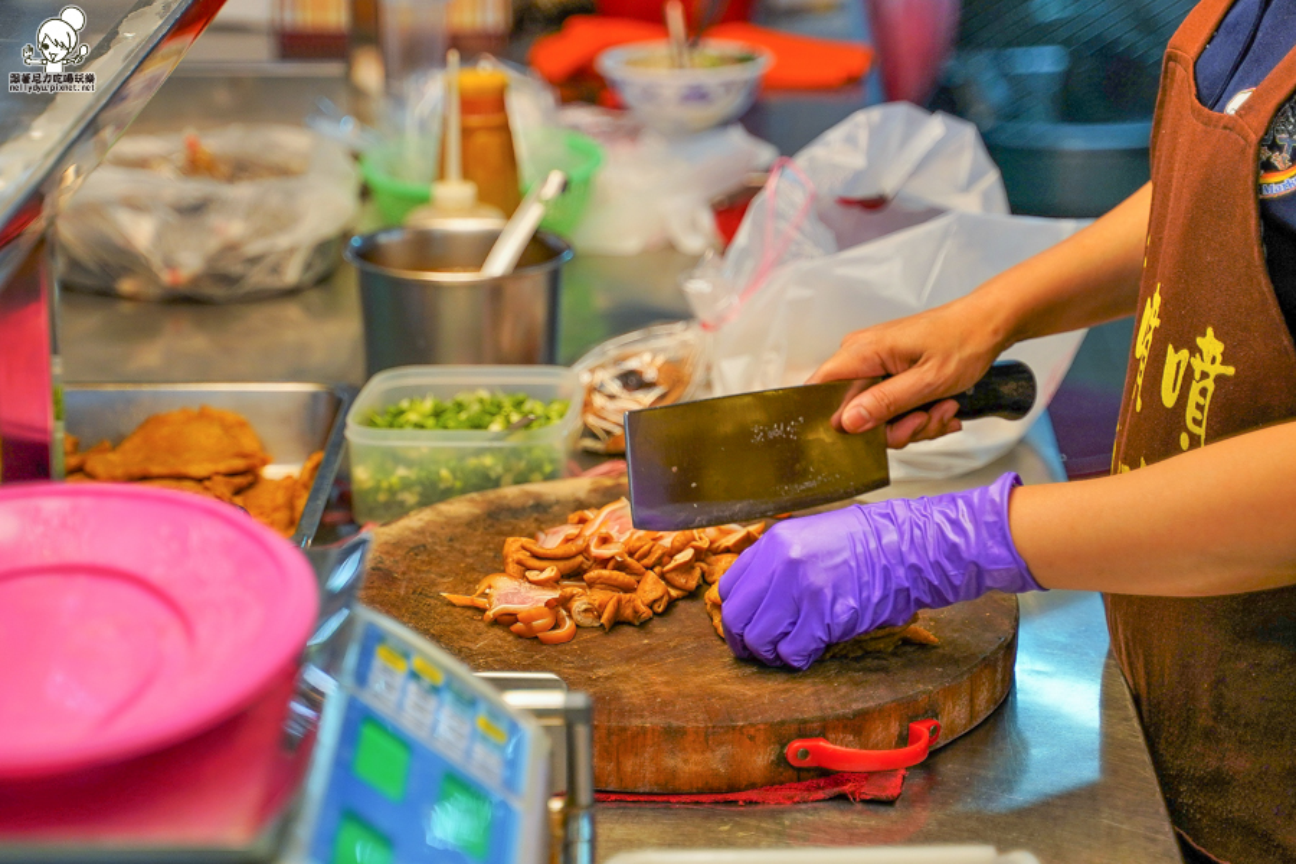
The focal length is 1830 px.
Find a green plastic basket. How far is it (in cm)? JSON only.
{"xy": [542, 162], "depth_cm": 203.4}
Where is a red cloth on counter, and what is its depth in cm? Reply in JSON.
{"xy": [782, 46], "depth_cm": 273.0}
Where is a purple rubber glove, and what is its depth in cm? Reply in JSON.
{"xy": [867, 572], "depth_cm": 116.7}
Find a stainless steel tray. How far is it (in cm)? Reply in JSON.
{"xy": [259, 403], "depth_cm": 157.1}
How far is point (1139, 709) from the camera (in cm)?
124.0
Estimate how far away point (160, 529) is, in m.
0.852
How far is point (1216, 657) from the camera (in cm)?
118.1
